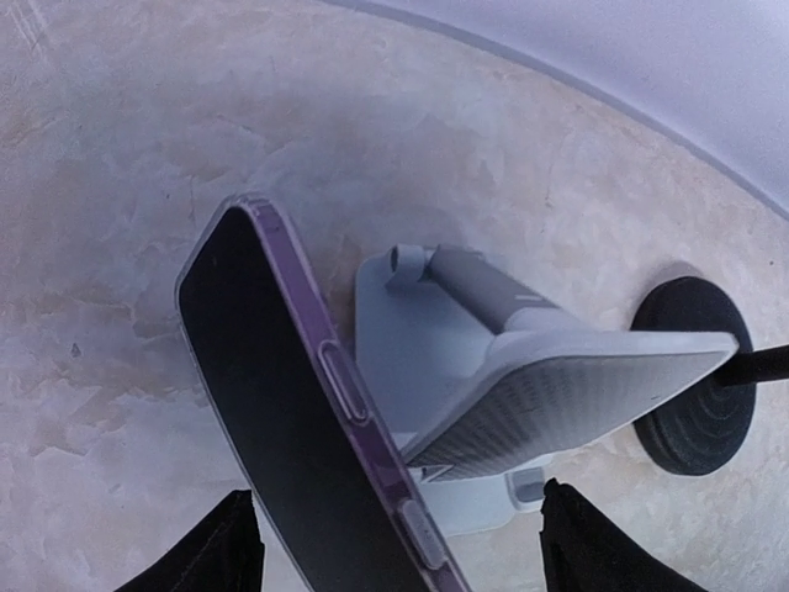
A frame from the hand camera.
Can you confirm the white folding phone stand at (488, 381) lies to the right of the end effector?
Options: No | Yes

Yes

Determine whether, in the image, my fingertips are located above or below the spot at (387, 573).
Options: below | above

above

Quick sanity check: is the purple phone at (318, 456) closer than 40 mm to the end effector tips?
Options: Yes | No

Yes

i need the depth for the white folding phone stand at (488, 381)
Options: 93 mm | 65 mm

65 mm

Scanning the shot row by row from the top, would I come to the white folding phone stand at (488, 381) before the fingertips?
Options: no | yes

yes

